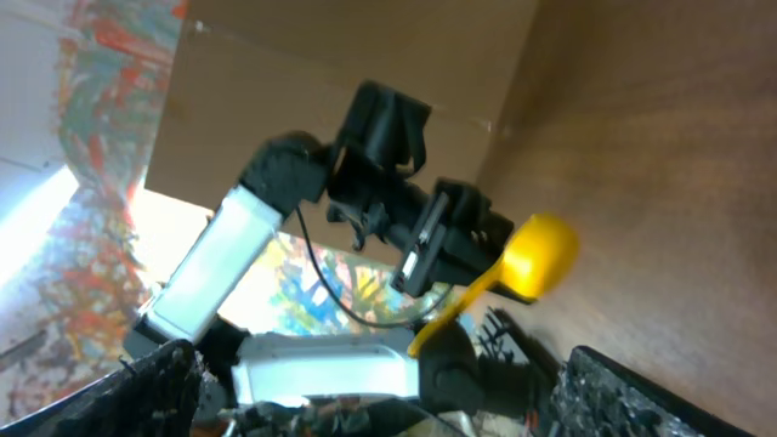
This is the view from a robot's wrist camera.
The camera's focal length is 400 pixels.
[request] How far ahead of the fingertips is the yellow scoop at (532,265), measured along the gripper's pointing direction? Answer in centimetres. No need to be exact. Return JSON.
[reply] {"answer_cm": 16}
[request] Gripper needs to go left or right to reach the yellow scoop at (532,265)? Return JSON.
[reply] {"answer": "right"}
